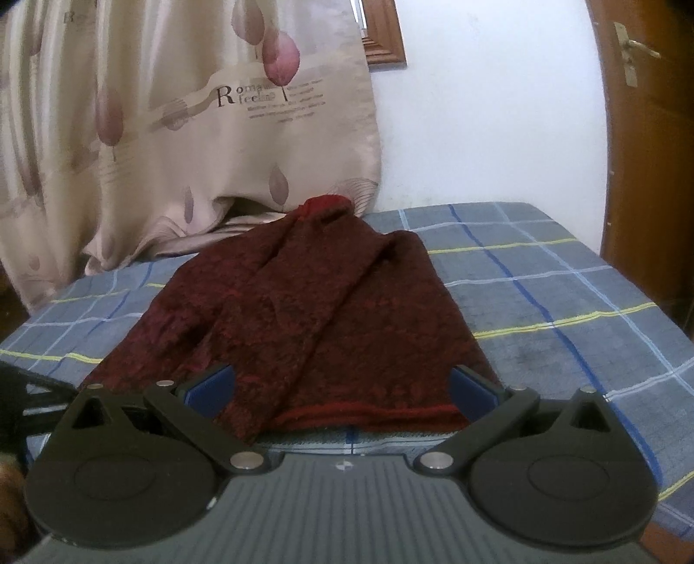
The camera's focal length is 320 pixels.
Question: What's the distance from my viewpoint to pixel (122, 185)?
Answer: 58.6 cm

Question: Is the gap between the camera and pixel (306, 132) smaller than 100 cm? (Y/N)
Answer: Y

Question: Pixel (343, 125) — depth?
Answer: 58.8 cm

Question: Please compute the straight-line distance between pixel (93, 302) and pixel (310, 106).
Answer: 59.2 cm

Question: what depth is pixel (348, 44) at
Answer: 50.0 cm

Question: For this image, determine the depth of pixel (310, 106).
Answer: 57.5 cm

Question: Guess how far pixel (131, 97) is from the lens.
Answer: 51.7 cm

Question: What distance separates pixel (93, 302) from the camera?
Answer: 51.8 cm

